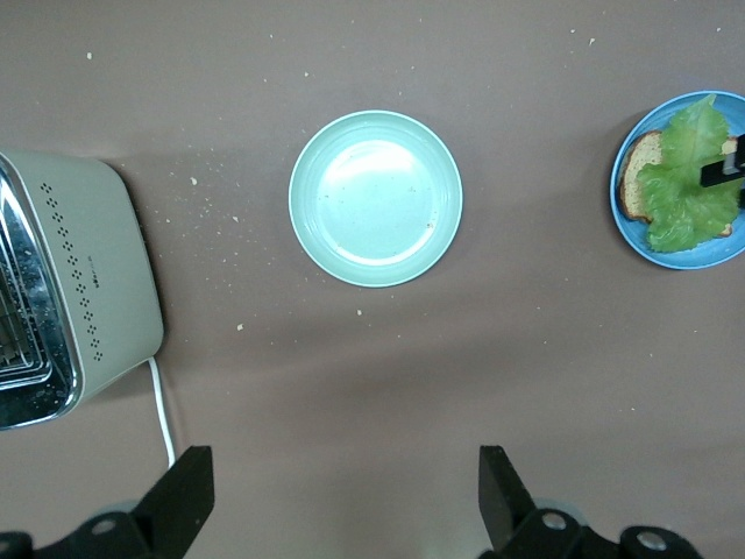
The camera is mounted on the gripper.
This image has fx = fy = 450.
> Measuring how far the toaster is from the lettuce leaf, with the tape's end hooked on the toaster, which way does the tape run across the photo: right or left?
Right
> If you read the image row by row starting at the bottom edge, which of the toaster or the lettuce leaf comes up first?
The toaster
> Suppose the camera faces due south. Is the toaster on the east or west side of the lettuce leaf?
East
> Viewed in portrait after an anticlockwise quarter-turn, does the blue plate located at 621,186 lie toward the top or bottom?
Top
